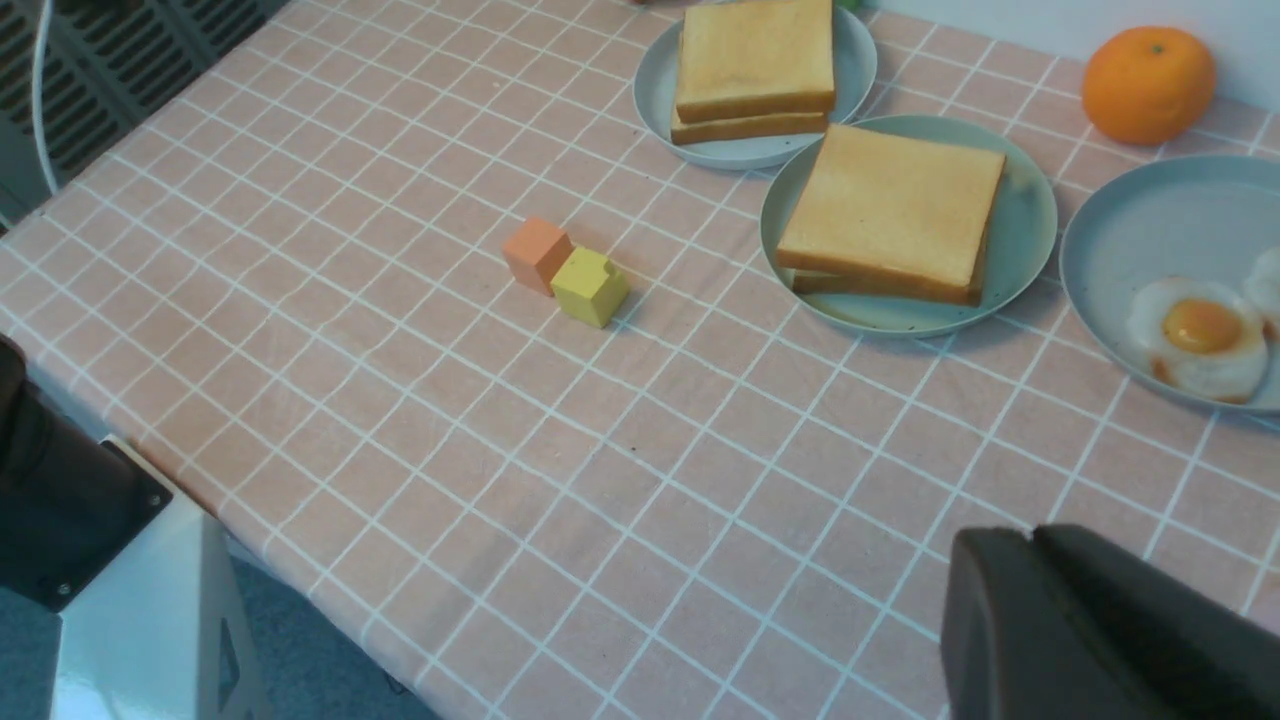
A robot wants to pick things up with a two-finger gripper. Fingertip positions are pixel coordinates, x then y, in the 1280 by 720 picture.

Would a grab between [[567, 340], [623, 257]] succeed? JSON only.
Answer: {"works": true}

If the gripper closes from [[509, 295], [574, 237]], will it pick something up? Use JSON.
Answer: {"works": true}

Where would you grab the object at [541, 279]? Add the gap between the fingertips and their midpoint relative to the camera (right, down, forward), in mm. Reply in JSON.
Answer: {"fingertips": [[549, 325], [588, 239]], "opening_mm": 78, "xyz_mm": [-63, -66, 631]}

